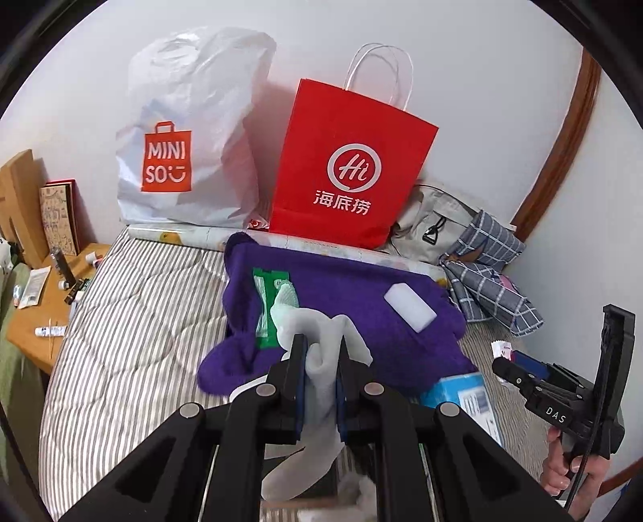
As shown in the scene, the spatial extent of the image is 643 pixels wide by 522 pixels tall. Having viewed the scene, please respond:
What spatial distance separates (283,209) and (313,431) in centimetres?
37.2

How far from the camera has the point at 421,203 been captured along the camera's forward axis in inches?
16.94

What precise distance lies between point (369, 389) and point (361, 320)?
0.926 ft

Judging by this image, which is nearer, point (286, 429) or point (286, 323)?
point (286, 429)

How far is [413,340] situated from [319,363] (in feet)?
0.959

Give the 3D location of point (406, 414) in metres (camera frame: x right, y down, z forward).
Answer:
(0.026, 0.040, 0.062)

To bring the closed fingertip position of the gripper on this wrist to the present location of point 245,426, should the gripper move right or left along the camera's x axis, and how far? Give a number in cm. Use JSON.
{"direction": "left", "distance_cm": 2.0}

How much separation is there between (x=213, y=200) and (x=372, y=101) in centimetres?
27.2

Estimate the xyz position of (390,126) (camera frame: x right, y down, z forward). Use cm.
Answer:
(10.9, -22.7, 30.6)

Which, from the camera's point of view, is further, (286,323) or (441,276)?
(441,276)

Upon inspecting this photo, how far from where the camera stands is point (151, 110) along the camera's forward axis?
215mm

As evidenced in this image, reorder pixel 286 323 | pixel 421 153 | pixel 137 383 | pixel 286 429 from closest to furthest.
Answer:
pixel 286 429
pixel 286 323
pixel 137 383
pixel 421 153

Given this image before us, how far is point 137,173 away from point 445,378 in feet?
1.670

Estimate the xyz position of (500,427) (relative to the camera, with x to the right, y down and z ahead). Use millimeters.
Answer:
(314, 254, 277)

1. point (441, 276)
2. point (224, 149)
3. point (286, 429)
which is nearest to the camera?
point (286, 429)

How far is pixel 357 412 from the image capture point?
70mm

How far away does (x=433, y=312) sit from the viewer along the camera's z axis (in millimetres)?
362

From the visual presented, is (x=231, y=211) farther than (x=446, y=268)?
No

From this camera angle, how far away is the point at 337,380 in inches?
3.65

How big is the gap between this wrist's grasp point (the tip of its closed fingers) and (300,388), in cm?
5.1

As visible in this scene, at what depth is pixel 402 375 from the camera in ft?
0.970

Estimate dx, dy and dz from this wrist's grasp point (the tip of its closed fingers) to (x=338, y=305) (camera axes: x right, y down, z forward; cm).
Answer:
(3.1, 0.4, 23.0)

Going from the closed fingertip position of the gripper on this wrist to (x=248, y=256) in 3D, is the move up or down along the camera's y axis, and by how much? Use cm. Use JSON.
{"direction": "up", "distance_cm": 6.7}

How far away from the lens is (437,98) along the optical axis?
35.5cm

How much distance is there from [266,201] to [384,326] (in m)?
0.310

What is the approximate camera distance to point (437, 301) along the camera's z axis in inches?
15.09

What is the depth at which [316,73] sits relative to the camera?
0.322m
